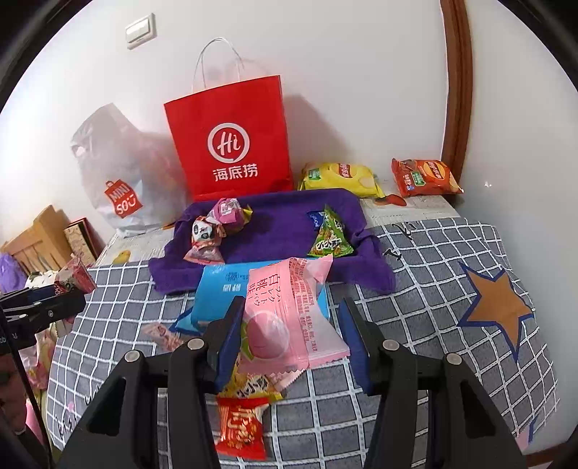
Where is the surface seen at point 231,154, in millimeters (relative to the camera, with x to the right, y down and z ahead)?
(-122, -176, 396)

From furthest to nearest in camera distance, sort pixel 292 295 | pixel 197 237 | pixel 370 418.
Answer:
pixel 197 237 → pixel 370 418 → pixel 292 295

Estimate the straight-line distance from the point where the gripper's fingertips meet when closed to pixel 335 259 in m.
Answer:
0.170

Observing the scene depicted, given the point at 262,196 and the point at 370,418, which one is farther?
the point at 262,196

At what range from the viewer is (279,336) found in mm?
95

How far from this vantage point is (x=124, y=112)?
14.87 inches

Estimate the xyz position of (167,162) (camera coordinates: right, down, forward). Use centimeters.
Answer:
(-29.0, -19.1, 42.9)

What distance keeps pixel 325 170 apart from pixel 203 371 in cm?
47.7

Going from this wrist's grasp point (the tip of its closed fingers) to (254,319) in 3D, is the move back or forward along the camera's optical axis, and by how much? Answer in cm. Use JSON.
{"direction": "back", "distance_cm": 2.9}

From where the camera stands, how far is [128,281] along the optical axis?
1.097 ft

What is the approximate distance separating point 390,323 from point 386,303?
0.104 feet

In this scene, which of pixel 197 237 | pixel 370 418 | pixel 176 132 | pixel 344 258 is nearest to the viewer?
pixel 370 418

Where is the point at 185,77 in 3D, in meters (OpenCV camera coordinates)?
(-0.252, -0.392, 0.361)

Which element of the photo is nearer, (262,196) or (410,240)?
(410,240)

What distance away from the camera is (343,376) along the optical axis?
211 mm

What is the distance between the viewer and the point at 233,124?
35.4cm

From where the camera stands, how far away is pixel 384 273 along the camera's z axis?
28.9 cm

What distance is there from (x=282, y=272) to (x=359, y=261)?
20.0 cm

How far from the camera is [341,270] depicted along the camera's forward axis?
29.5 cm

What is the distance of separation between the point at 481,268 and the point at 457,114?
42.6cm

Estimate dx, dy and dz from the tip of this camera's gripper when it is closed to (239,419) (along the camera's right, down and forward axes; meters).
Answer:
(-0.053, 0.131, 0.032)

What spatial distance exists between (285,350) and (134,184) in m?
0.459

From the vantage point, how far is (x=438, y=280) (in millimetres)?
286

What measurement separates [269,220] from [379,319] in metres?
0.272

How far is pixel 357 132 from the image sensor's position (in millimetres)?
487

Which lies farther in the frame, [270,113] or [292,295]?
[270,113]

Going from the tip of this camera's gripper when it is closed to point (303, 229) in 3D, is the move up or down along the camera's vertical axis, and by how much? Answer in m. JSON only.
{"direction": "up", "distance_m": 0.066}
